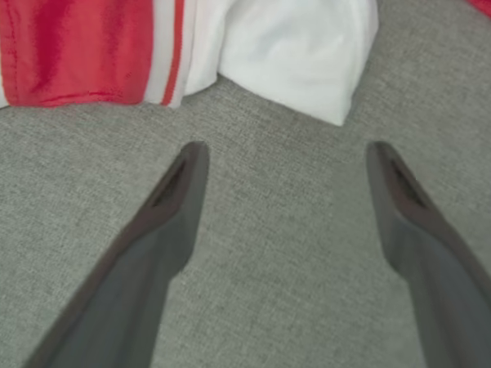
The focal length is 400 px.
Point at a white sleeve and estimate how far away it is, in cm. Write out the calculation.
Position in the image: (287, 22)
Endpoints: (197, 4), (374, 33)
Size in pixels = √((374 - 197)² + (33 - 4)²) = 179 px
True size ≈ 6.2 cm
Depth = focal length · true size / size in pixels = 400 · 6.2 / 179 = 13.9 cm
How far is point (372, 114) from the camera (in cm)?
16.1
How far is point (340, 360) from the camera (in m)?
0.164
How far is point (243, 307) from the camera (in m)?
0.160
